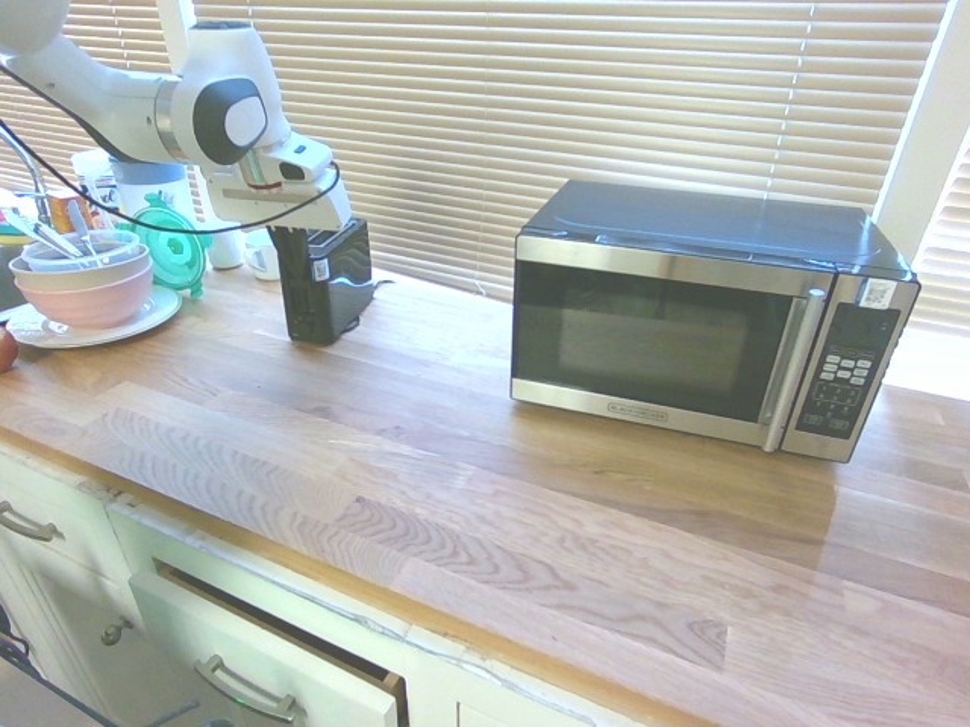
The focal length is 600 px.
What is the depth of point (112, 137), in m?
0.649
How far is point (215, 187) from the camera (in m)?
0.813
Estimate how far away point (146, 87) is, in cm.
62.7
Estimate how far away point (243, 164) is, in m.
0.742
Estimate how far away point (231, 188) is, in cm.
81.1
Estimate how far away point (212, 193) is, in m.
0.821
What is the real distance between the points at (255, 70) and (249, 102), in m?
0.054
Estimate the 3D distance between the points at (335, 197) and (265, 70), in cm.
16.1
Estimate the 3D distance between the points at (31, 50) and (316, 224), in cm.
37.2
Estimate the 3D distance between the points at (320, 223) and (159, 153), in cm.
20.7
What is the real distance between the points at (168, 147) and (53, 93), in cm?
10.5
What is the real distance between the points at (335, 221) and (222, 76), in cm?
21.5
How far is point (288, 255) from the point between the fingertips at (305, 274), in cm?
4.5
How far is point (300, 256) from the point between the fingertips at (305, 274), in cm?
4.5
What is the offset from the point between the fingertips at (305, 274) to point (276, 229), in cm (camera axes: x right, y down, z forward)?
-2.2, -5.5, -6.4
